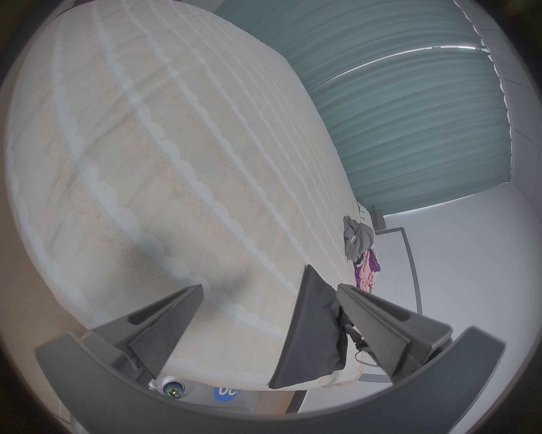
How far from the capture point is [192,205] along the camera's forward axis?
0.452ft

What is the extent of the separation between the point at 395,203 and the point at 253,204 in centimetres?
205.2

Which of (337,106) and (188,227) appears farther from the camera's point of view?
(337,106)

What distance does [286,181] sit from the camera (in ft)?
0.966

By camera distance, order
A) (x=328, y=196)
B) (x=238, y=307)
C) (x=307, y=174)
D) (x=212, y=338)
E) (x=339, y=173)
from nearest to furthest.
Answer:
(x=212, y=338) < (x=238, y=307) < (x=307, y=174) < (x=328, y=196) < (x=339, y=173)

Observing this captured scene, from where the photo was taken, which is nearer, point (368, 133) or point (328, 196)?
point (328, 196)

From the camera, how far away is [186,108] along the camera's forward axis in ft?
0.469

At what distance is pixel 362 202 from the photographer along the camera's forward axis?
65.29 inches

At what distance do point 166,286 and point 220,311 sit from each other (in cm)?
6.3

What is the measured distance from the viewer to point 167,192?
11.9 centimetres

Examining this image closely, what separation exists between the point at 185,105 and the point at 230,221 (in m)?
0.162

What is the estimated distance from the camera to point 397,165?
1.221m

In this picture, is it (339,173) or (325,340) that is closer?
(325,340)

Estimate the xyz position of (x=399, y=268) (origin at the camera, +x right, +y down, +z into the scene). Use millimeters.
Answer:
(1180, 466, 1027)

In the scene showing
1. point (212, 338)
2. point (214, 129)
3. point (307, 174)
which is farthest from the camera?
point (307, 174)

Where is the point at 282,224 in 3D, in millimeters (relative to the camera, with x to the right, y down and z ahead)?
(20, 12, 251)

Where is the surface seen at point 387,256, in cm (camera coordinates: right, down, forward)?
(115.7, 38.9, 118.2)

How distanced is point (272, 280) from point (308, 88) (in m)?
1.655

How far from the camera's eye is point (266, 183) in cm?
24.0

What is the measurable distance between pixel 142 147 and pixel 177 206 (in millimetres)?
69

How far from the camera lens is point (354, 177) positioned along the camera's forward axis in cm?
153.7

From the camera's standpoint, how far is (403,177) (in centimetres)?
125.9

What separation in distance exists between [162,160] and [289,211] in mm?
220
